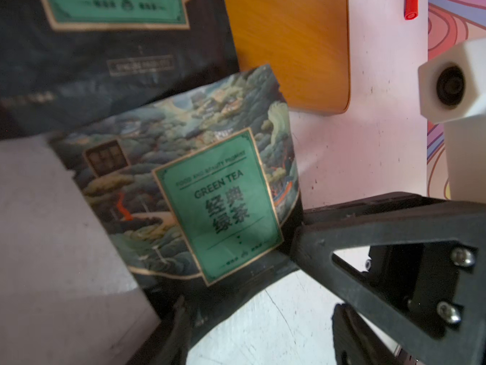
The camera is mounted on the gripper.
The vector from the green label at pixel (213,185) to the marker at pixel (409,4) has a length of 39.8 cm.
The green label at pixel (213,185) is roughly 3.6 cm across.
From the lens, the marker at pixel (409,4) is about 33.0 cm away.
